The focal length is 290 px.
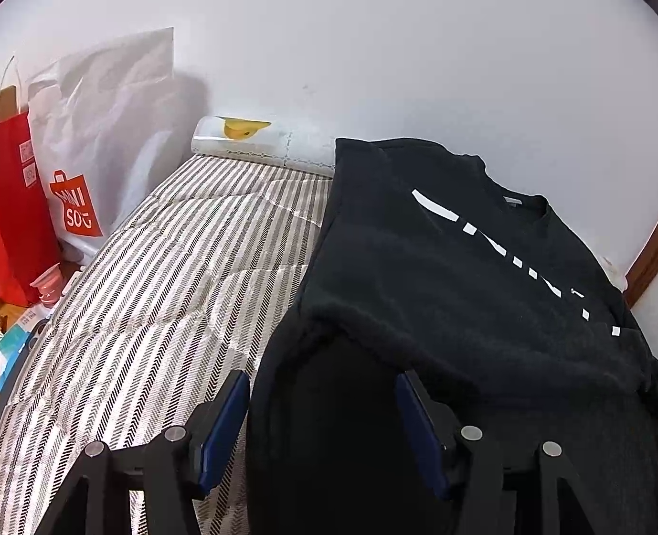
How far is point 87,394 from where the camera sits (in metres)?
0.095

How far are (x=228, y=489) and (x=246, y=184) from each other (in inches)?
10.35

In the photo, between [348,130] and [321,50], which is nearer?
[321,50]

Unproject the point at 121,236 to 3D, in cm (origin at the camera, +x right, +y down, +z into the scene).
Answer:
(-15.7, -2.8, 18.1)

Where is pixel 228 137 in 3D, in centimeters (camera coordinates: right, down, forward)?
(-11.5, -15.3, 30.2)

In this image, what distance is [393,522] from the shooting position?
7.7 cm

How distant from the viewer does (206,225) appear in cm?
21.5

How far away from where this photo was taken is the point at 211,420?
7.1cm

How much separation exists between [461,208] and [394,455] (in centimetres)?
28.1

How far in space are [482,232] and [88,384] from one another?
36.3 cm

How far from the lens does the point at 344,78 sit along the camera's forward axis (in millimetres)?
319

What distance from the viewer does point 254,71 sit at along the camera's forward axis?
1.022 feet

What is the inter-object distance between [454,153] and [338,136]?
165mm

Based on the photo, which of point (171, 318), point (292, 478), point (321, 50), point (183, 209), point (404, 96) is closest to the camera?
point (292, 478)

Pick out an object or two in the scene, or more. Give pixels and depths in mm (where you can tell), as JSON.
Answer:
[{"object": "rolled white sheet", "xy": [256, 141], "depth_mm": 307}, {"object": "black sweatshirt", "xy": [447, 265]}, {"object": "white shopping bag", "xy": [103, 126], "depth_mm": 231}, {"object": "striped bed cover", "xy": [161, 303], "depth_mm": 150}, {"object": "pink cup", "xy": [48, 284]}]

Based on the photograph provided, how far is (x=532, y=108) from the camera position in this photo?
0.312 metres

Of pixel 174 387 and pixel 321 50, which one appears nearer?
pixel 174 387

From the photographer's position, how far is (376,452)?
9.8cm
